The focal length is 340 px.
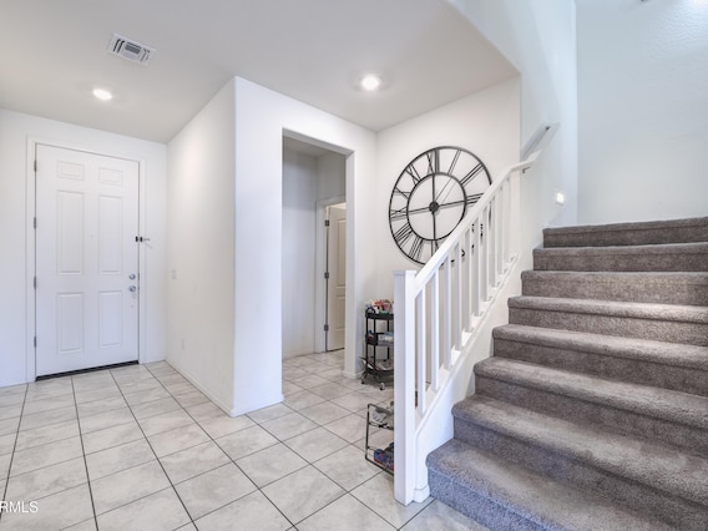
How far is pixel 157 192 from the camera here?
13.1 feet

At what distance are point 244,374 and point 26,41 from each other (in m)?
2.65

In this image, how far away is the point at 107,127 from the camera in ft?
11.7

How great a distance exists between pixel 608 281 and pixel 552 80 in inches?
83.3

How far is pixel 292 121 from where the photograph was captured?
2.97 m

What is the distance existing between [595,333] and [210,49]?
3.02 metres

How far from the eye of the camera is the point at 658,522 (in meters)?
1.29

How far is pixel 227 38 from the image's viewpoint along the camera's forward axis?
85.9 inches

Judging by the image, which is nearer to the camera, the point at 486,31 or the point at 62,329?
the point at 486,31

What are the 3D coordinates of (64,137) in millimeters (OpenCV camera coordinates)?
(-2944, -1295, 3434)

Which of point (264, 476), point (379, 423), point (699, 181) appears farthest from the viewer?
point (699, 181)

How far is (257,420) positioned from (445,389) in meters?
1.45

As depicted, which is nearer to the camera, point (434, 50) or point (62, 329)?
point (434, 50)

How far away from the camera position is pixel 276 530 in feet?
4.83

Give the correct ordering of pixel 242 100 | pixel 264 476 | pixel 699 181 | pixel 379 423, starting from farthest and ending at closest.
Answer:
pixel 699 181 > pixel 242 100 > pixel 379 423 > pixel 264 476

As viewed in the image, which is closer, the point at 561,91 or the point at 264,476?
the point at 264,476

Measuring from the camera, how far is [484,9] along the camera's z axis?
2.19 metres

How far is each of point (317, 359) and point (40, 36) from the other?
11.9 ft

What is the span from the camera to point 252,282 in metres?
2.71

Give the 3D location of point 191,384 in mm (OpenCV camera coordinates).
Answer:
(-1561, 1141, 3259)

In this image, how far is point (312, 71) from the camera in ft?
8.41

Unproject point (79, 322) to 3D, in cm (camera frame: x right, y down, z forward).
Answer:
(-288, 60, 355)

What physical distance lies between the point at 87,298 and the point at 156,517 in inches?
116
